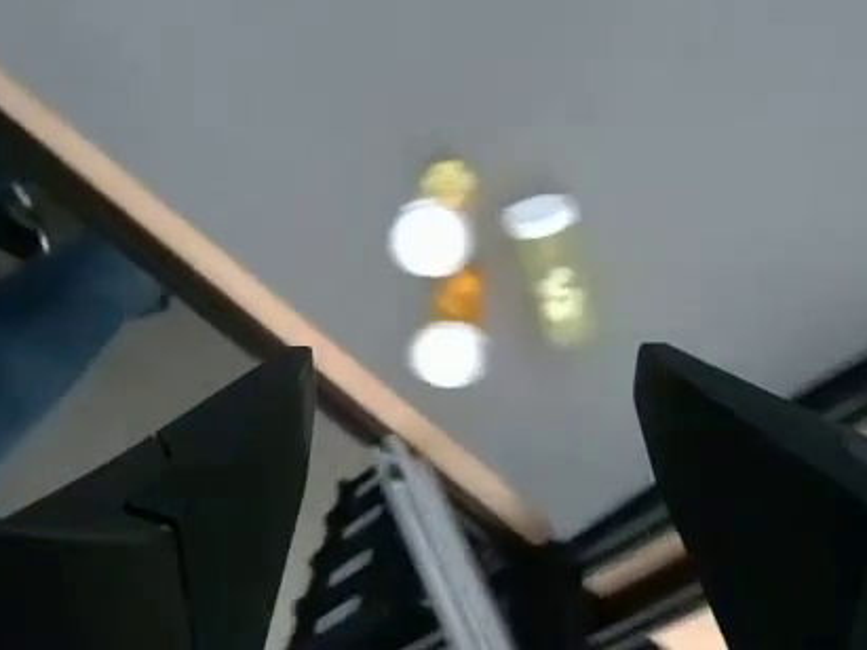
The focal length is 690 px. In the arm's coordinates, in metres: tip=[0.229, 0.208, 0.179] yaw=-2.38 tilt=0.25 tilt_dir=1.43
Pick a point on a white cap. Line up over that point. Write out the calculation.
White cap: pixel (427, 235)
Where the gripper would land: (547, 89)
Gap right in the picture: about -0.035 m
Gap up in the picture: about -0.036 m
Picture right, in the arm's axes = (cos(yaw), sin(yaw)) = (cos(-2.38), sin(-2.38)) = (-0.724, -0.690)
Picture up, in the arm's axes = (-sin(yaw), cos(yaw)) = (0.690, -0.724)
Move = gap right * picture right + gap up * picture up = -0.035 * (-0.724, -0.690) + (-0.036) * (0.690, -0.724) = (0.001, 0.050) m
Target = tip + move = (0.229, 0.208) + (0.001, 0.050) = (0.230, 0.258) m
Length of the move = sqrt(0.001^2 + 0.050^2) = 0.050 m
Lined up before moving (within 0.02 m)? 0.050 >= 0.02, so no
